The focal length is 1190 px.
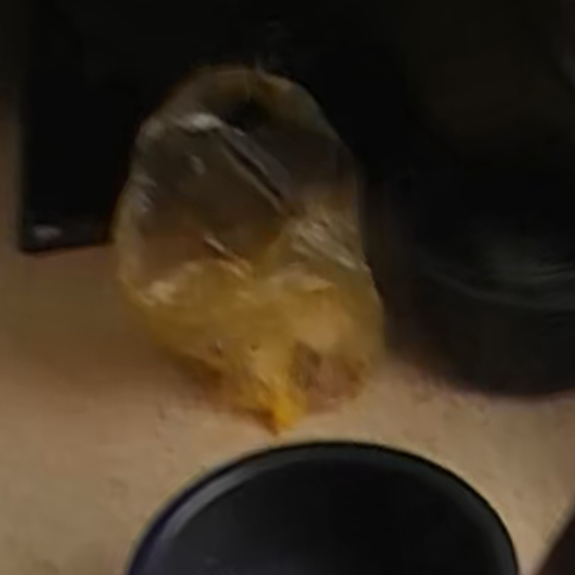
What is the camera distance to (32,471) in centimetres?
86.3

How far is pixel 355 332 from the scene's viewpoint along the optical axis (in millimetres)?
858

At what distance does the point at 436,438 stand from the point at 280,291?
187 mm

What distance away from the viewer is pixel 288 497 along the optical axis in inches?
27.61

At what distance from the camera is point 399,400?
0.89m

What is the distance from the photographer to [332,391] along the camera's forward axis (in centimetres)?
88.9

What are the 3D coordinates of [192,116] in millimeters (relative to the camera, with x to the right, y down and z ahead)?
(-69, -124, 876)

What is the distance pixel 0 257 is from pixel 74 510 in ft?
1.08

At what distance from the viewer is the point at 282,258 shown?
795 millimetres

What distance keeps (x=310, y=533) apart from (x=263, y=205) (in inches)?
12.67

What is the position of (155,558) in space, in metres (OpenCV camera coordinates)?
(-0.068, 0.140, 0.607)

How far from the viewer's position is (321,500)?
2.297 ft

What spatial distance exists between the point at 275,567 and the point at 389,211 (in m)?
0.32

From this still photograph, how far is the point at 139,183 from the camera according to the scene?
93.4 centimetres

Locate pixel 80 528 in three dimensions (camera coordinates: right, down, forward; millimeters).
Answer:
(-147, 172, 837)

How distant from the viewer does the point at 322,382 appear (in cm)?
88.4

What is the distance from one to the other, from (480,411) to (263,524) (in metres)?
0.25
